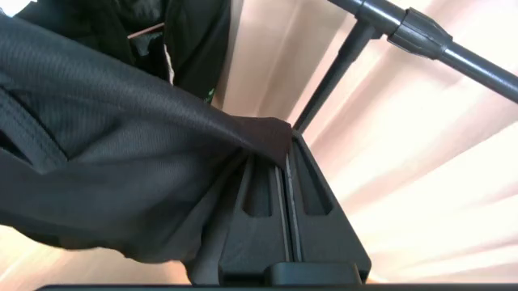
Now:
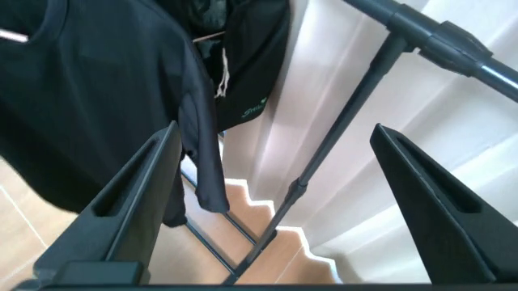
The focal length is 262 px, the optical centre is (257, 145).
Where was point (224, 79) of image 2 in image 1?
[170, 77]
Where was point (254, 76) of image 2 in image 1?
[199, 68]
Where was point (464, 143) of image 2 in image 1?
[401, 106]
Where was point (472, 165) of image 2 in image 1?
[408, 124]
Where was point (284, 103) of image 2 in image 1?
[231, 91]
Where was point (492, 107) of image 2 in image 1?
[422, 73]
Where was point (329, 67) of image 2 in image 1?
[273, 50]
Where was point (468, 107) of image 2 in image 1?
[402, 75]
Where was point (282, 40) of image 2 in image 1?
[224, 26]
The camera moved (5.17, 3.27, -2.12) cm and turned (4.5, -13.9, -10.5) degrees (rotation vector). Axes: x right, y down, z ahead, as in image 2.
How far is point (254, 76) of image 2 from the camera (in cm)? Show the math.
Match in image 1: (199, 68)
Lens distortion: small
Without the rotation = (199, 68) rotated by (-4.5, 13.9, 10.5) degrees = (276, 88)
Disparity in x = 276 - 254 = 22 px
Pixels from centre = 276 - 257 = 19 px
Depth = (focal length × move right - pixels from centre × move ahead) / disparity = (262 × 5.17 - 19 × (-2.12)) / 22 = (1354.54 - (-40.28)) / 22 = 1394.82 / 22 = 63.4 cm
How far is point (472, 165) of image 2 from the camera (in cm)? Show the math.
Match in image 1: (408, 124)
Lens distortion: small
Without the rotation = (408, 124) rotated by (-4.5, 13.9, 10.5) degrees = (508, 183)
Disparity in x = 508 - 472 = 36 px
Pixels from centre = 508 - 257 = 251 px
Depth = (focal length × move right - pixels from centre × move ahead) / disparity = (262 × 5.17 - 251 × (-2.12)) / 36 = (1354.54 - (-532.12)) / 36 = 1886.66 / 36 = 52.4 cm
